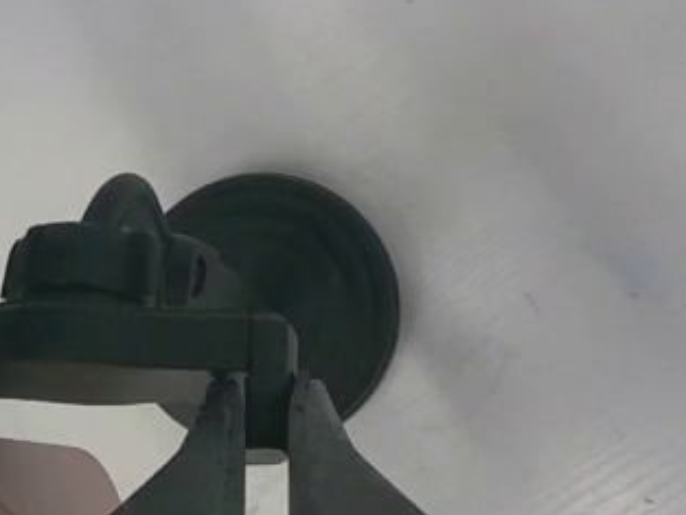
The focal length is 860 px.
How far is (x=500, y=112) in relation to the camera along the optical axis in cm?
34.9

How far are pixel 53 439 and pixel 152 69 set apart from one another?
0.173m

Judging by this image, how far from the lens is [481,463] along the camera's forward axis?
340mm

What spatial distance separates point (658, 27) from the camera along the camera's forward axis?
0.340m

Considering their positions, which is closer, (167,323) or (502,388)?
(167,323)

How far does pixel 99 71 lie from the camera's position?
386mm

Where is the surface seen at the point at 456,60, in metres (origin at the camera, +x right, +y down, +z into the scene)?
(0.045, -0.079, 0.354)

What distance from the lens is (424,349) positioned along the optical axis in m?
0.348

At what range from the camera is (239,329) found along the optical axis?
5.55 inches

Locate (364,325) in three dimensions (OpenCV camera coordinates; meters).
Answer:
(0.008, 0.027, 0.342)

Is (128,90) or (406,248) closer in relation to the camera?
(406,248)

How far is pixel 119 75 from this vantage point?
1.258 ft

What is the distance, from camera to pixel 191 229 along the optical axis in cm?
35.5

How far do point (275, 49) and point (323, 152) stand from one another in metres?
0.050

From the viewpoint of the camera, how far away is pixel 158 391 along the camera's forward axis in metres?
0.147

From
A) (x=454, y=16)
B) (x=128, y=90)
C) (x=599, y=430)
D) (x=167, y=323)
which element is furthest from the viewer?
(x=128, y=90)

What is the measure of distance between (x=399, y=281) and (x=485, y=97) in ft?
0.266

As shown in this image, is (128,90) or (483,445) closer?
(483,445)

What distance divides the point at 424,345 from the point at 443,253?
0.038 m

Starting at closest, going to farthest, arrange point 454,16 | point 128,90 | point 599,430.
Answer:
1. point 599,430
2. point 454,16
3. point 128,90

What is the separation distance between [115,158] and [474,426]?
0.638 feet

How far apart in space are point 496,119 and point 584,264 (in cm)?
6.7

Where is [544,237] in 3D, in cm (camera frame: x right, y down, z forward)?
(7.8, -0.7, 34.2)
